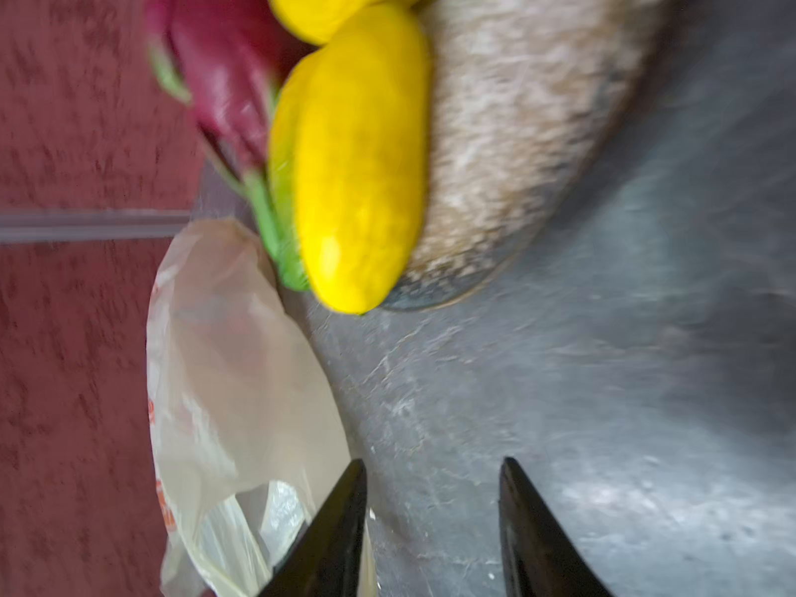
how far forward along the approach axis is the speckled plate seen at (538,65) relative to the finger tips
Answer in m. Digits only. 0.07
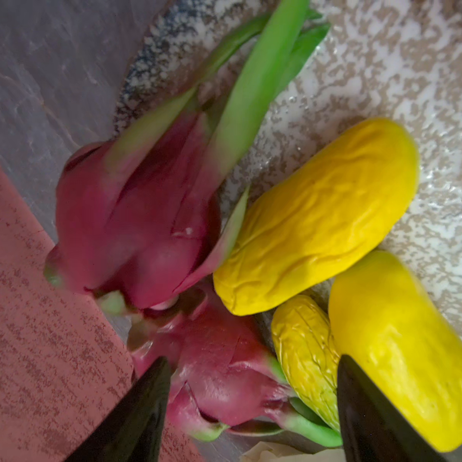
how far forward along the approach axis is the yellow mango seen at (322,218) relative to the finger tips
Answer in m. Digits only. 0.03
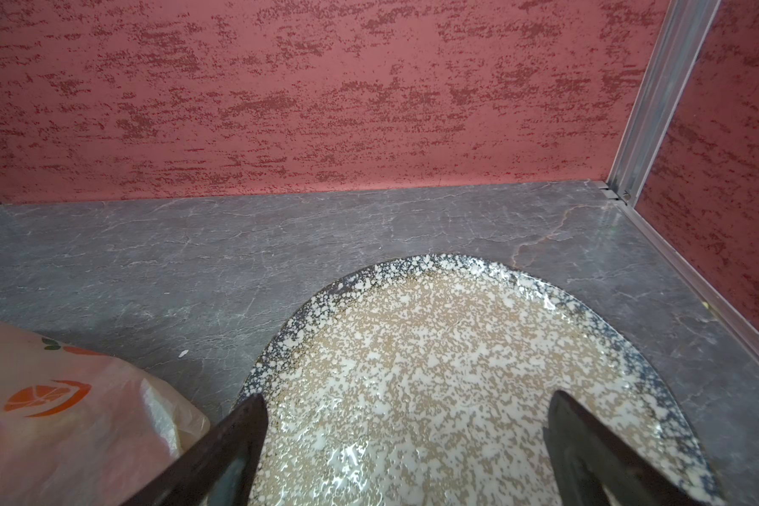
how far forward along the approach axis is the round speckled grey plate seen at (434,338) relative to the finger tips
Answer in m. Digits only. 0.11
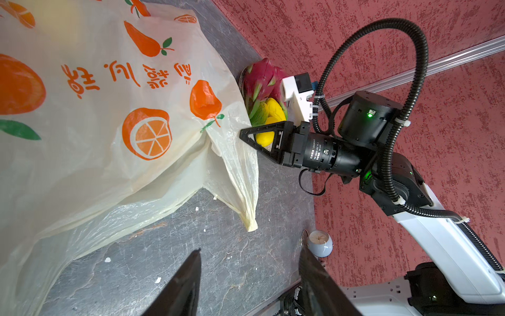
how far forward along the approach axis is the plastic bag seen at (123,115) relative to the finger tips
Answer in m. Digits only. 0.10
